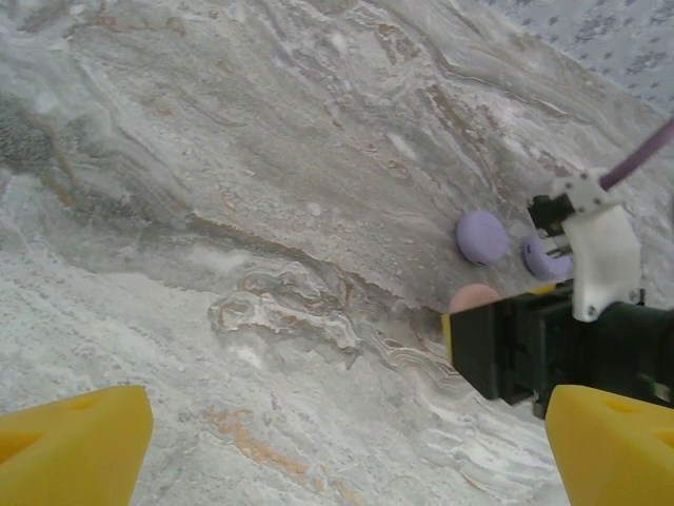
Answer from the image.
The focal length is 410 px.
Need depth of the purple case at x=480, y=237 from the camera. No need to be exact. 14 inches.
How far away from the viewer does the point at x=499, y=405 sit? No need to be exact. 13 inches.
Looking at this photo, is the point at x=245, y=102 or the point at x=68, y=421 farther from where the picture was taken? The point at x=245, y=102.
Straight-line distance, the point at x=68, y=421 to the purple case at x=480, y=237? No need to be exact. 13 inches.
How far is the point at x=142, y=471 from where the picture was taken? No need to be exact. 8 inches.
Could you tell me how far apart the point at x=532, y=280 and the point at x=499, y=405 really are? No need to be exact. 5 inches.
